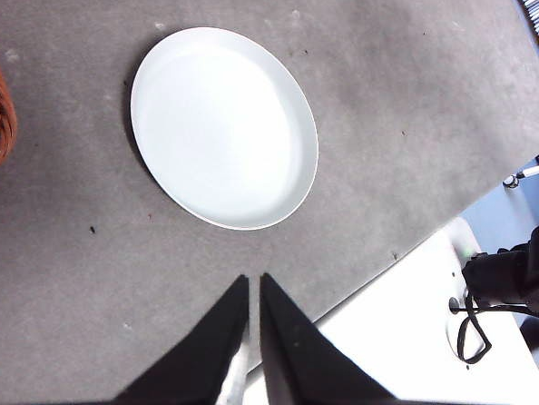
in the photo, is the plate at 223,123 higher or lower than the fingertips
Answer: higher
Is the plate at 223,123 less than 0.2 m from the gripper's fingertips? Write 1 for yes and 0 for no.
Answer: 0
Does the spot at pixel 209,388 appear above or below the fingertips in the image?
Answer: below
